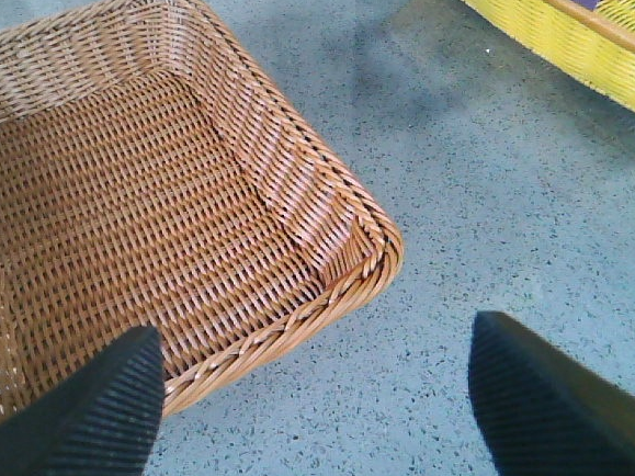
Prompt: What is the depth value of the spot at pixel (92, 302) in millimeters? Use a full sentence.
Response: Relative to the camera, the spot at pixel (92, 302) sits at a depth of 329 mm.

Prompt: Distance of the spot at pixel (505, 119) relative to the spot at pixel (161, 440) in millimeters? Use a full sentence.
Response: A string stretched from the spot at pixel (161, 440) to the spot at pixel (505, 119) would measure 334 mm.

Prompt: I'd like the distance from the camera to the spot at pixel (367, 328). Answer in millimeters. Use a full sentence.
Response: The spot at pixel (367, 328) lies at roughly 323 mm from the camera.

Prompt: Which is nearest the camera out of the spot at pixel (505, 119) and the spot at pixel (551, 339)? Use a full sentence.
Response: Depth-wise, of the spot at pixel (505, 119) and the spot at pixel (551, 339), the nearer is the spot at pixel (551, 339).

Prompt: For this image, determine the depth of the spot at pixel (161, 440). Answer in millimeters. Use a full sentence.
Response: Judging by eye, the spot at pixel (161, 440) is 291 mm from the camera.

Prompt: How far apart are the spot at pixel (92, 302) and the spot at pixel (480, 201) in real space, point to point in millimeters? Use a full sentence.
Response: The distance separating the spot at pixel (92, 302) and the spot at pixel (480, 201) is roughly 262 mm.

